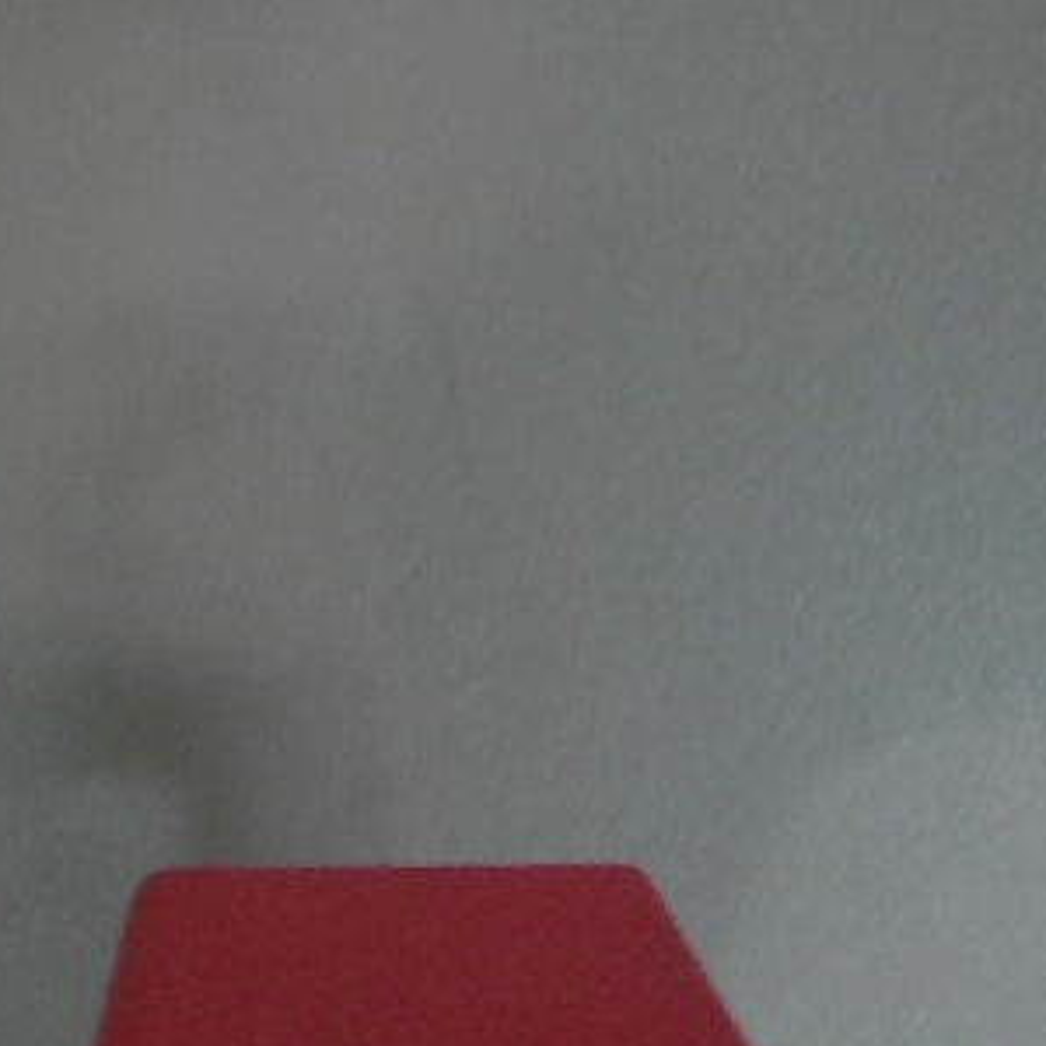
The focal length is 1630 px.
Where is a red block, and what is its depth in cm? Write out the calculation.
Location: (491, 991)
Endpoints: (110, 991), (711, 991)
Size in pixels = 711 - 110 = 601 px
Physical size: about 4.7 cm
Depth = focal length * physical size / size in pixels = 1630 * 4.7 / 601 = 12.7 cm
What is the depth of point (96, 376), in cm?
19.8
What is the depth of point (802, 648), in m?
0.203
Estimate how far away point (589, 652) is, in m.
0.201
